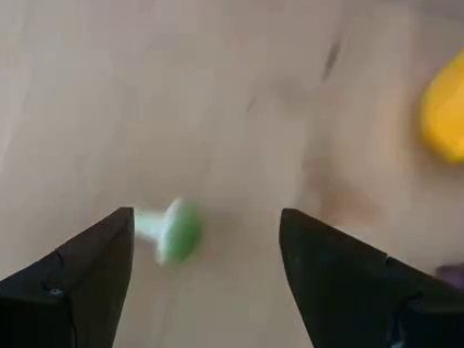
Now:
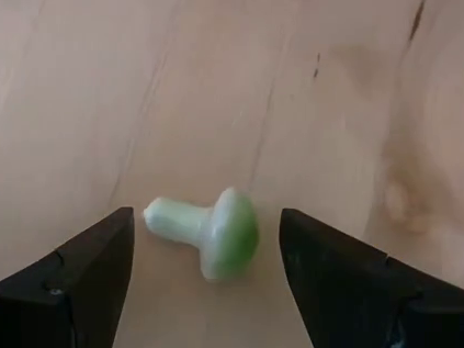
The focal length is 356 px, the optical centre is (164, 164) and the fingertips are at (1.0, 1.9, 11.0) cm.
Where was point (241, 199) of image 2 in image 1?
[186, 206]
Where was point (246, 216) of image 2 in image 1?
[189, 219]
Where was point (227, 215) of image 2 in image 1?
[175, 218]
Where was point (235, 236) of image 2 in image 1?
[181, 233]
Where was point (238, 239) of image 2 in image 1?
[184, 236]
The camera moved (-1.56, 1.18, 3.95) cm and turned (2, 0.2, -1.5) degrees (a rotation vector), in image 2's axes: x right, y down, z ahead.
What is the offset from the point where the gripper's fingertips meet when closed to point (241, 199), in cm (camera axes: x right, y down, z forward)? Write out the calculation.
Same point in image 1: (186, 206)
Lens distortion: small
Corrected for the turn = (186, 206) rotated by (-2, -0.2, 1.5) degrees = (184, 219)
Disparity in x = 184 - 241 = -57 px
Pixels from centre = 184 - 164 = 20 px
Depth = (focal length * move right - pixels from centre * move ahead) / disparity = (356 * (-1.56) - 20 * 3.95) / (-57) = (-555.36 - 79) / (-57) = -634.36 / (-57) = 11.1 cm
Right of the camera = (x - centre x) * depth / focal length = (241 - 164) * 11.1 / 356 = 2.4 cm
Down from the camera = (y - centre y) * depth / focal length = (199 - 164) * 11.1 / 356 = 1.1 cm
From the fingertips = (right, down, depth) - fingertips = (2.4, 1.1, 11.1) - (1.0, 1.9, 11.0) = (1.4, -0.8, 0.1) cm
Between the fingers? yes
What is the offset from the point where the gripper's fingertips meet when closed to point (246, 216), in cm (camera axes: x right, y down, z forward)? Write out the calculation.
Same point in image 1: (189, 219)
Lens distortion: small
Corrected for the turn = (189, 219) rotated by (-2, -0.2, 1.5) degrees = (186, 232)
Disparity in x = 186 - 246 = -60 px
Pixels from centre = 186 - 164 = 22 px
Depth = (focal length * move right - pixels from centre * move ahead) / disparity = (356 * (-1.56) - 22 * 3.95) / (-60) = (-555.36 - 86.9) / (-60) = -642.26 / (-60) = 10.7 cm
Right of the camera = (x - centre x) * depth / focal length = (246 - 164) * 10.7 / 356 = 2.5 cm
Down from the camera = (y - centre y) * depth / focal length = (216 - 164) * 10.7 / 356 = 1.6 cm
From the fingertips = (right, down, depth) - fingertips = (2.5, 1.6, 10.7) - (1.0, 1.9, 11.0) = (1.5, -0.3, -0.3) cm
Between the fingers? yes
